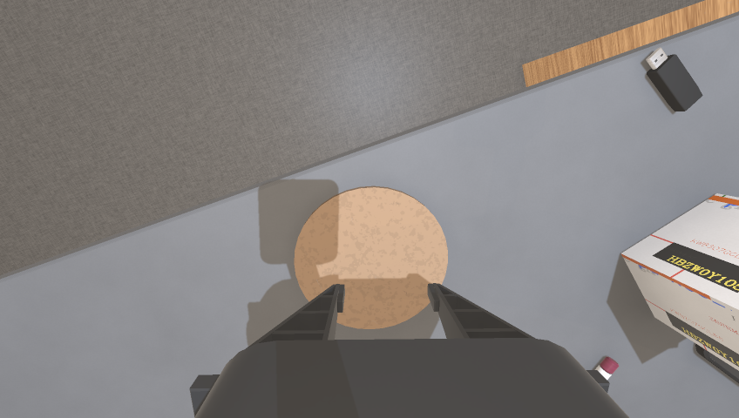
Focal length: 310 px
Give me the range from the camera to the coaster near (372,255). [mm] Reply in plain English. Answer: I'd say 180 mm.
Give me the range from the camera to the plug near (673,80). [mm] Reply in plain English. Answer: I'd say 160 mm.
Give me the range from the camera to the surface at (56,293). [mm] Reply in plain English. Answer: I'd say 180 mm.
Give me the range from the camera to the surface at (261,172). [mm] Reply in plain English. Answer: I'd say 1060 mm.
